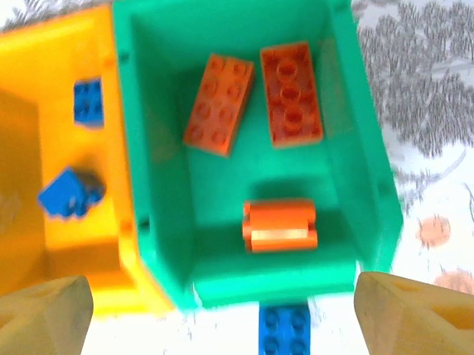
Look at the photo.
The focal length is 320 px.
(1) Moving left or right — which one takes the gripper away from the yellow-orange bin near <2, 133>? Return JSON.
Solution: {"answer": "right"}
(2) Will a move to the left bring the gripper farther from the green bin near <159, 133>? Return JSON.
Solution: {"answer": false}
